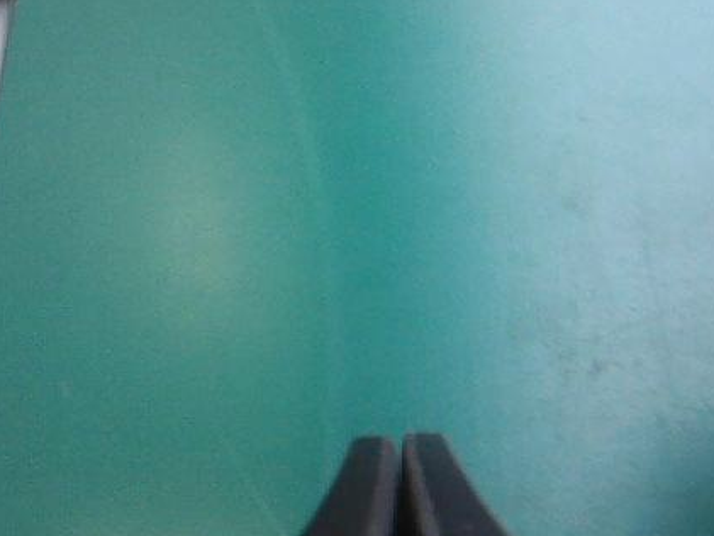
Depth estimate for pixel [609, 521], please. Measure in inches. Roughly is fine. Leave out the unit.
14
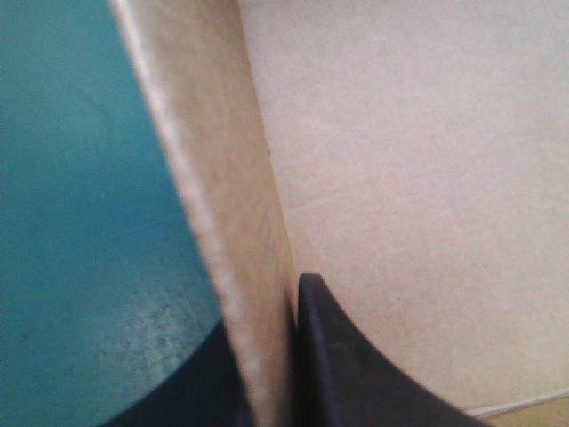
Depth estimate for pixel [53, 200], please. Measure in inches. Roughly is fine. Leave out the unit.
10
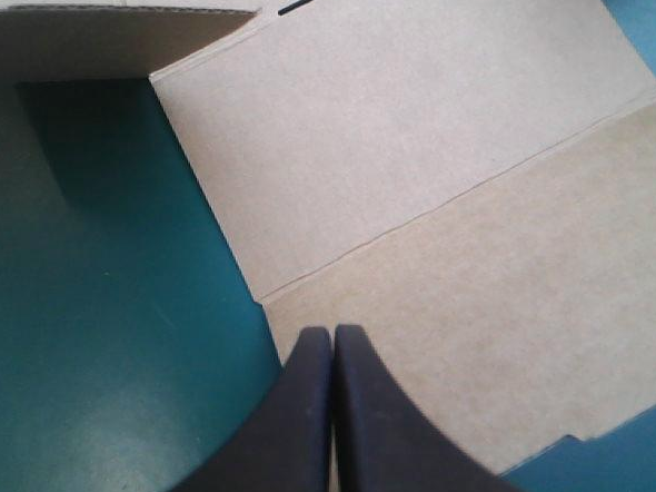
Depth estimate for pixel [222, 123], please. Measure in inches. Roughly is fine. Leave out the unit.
9
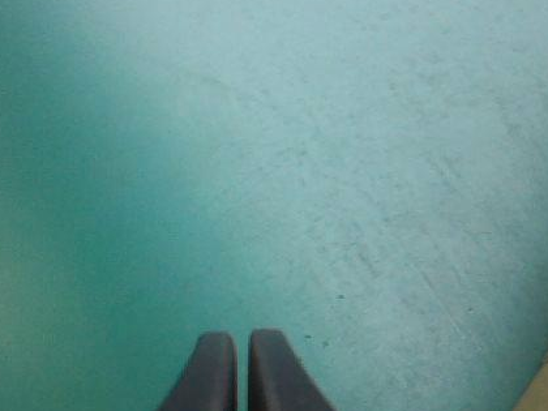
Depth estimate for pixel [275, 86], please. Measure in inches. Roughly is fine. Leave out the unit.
17
